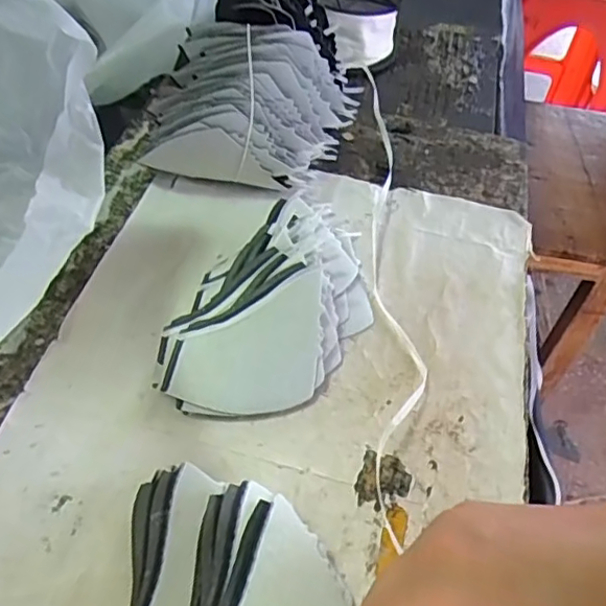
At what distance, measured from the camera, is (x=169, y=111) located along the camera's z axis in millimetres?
402

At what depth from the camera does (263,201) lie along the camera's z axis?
42.2 cm

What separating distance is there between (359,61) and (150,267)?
284mm

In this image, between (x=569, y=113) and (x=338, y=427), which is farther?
(x=569, y=113)

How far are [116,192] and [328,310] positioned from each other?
0.177 m

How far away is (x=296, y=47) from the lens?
0.405 meters

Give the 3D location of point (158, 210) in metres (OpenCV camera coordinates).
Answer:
(-0.095, -0.060, 0.409)

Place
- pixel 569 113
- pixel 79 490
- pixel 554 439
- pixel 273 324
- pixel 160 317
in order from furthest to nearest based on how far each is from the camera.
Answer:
pixel 554 439, pixel 569 113, pixel 160 317, pixel 273 324, pixel 79 490

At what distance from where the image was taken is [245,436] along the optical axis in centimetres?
31.1

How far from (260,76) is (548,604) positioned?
0.318m

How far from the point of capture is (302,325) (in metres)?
0.323

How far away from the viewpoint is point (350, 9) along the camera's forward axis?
1.663 feet

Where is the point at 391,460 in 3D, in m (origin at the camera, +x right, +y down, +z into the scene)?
(0.044, 0.078, 0.309)

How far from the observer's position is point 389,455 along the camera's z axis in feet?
1.021

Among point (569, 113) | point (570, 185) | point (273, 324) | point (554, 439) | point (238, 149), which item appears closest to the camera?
point (273, 324)

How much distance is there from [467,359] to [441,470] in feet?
0.236

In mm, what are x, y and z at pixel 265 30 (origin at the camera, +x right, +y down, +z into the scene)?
(-24, -177, 407)

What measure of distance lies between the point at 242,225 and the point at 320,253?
2.92 inches

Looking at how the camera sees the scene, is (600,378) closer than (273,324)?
No

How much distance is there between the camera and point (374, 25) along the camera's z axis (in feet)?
1.703

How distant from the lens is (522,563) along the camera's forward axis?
205 mm

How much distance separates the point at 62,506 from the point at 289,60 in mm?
292

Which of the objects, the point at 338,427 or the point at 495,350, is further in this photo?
the point at 495,350
